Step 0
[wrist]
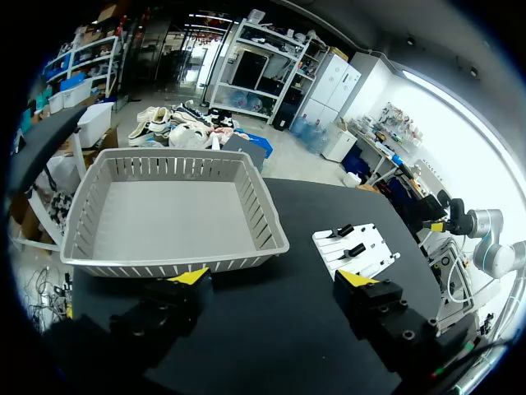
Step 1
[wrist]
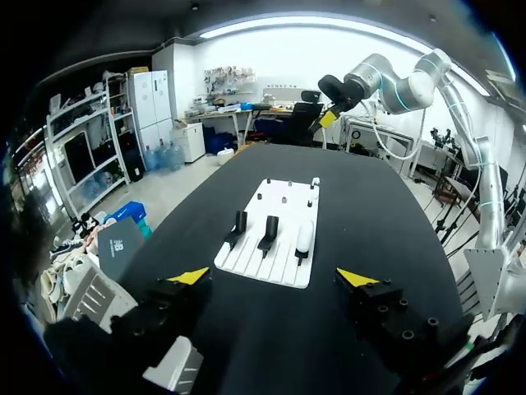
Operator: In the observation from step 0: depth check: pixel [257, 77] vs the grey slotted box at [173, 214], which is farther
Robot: Pixel [257, 77].
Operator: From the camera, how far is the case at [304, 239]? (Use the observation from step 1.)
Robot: 0.26 m.
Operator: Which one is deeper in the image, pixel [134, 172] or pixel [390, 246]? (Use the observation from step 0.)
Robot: Pixel [390, 246].
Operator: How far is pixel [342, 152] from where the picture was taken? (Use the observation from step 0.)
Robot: 2.83 m.
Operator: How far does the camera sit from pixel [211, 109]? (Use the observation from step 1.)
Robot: 2.74 m.
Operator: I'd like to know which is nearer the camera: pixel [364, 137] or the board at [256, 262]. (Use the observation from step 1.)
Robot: The board at [256, 262].
